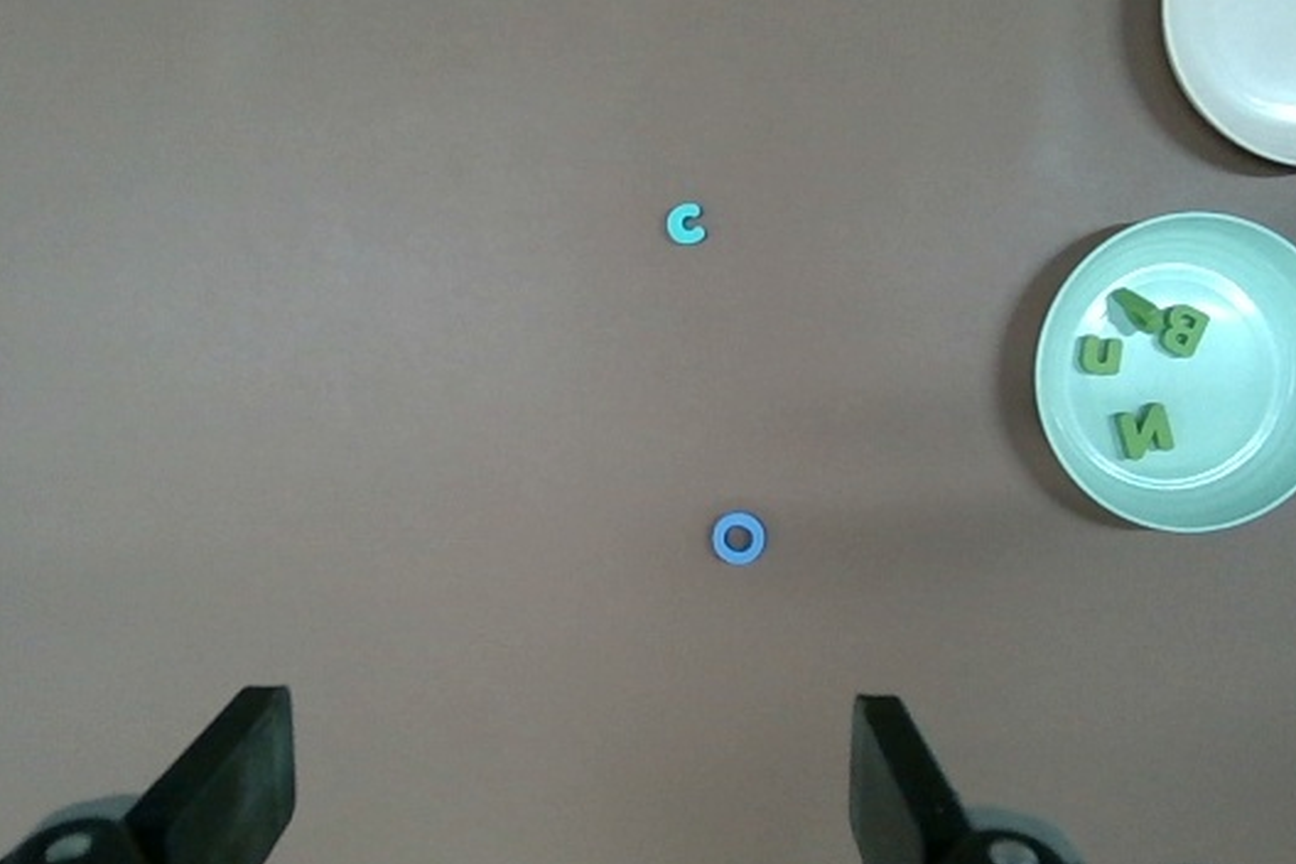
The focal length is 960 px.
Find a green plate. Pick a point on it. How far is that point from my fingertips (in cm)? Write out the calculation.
Where the fingertips would meet: at (573, 741), depth ≈ 16.4 cm
Green plate: at (1250, 389), depth ≈ 60.6 cm
Forward = object depth - fingertip depth = 60.6 - 16.4 = 44.2 cm
Right of the fingertips ≈ 40.7 cm
Down from the fingertips ≈ -5.7 cm
Straight-line distance = √(forward² + right² + down²) = √(44.2² + 40.7² + (-5.7)²) = 60.4 cm
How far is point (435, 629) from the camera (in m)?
0.612
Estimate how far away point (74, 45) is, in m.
0.597
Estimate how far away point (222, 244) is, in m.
0.603
